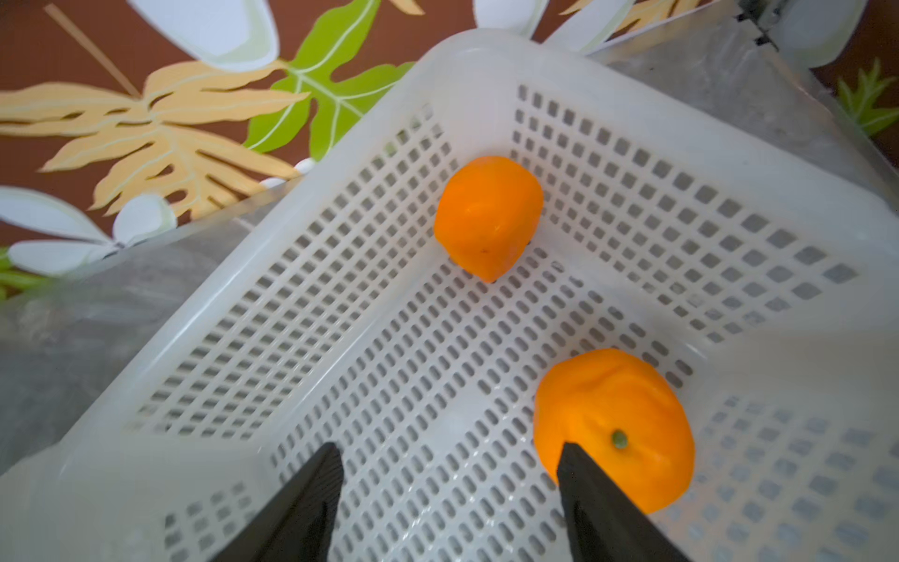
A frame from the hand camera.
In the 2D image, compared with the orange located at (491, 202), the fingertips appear lower.
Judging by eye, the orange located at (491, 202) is 18.0 cm from the camera.
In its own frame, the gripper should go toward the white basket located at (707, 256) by 12.9 cm right and 2.8 cm up.
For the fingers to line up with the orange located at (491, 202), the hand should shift 2.4 cm right.
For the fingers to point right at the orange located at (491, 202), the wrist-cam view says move up.
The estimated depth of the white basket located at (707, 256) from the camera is 15.7 cm.
